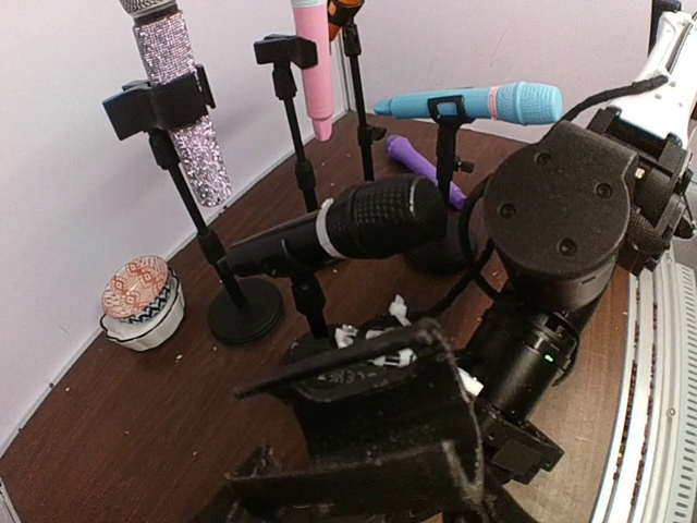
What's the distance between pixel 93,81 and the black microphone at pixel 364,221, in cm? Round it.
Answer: Best guess: 50 centimeters.
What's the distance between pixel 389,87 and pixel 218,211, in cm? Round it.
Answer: Best guess: 55 centimeters.
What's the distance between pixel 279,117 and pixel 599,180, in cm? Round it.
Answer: Best guess: 77 centimeters.
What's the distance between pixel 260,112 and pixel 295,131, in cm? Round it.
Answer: Best guess: 35 centimeters.
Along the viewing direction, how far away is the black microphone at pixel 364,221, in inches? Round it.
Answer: Somewhere near 7 inches.
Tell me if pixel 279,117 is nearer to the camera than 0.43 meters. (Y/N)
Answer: N.
